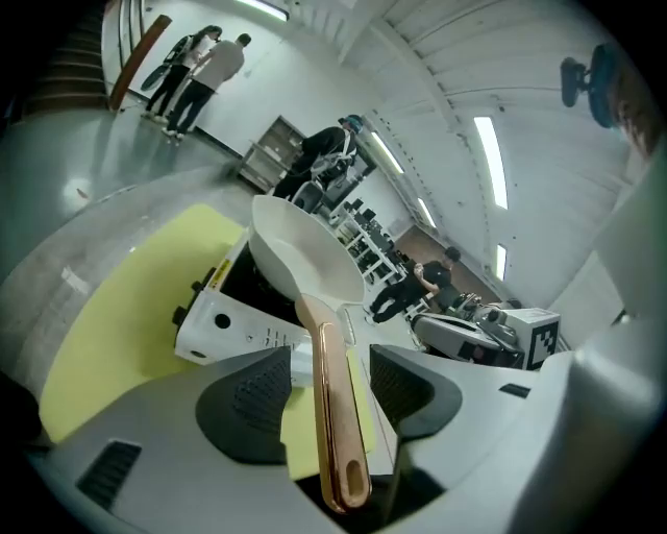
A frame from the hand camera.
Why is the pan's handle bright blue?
It isn't; the handle is pinkish-brown.
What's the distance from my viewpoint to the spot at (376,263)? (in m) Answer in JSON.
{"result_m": 2.91}
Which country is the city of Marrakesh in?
Morocco
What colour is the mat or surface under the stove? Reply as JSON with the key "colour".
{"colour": "yellow-green"}
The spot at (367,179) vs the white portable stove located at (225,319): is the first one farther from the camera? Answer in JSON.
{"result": true}
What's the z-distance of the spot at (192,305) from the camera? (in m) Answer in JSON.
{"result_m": 0.18}
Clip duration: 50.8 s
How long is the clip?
The clip is 50.8 seconds long.
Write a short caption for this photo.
Gripper at a pan's handle in a workshop
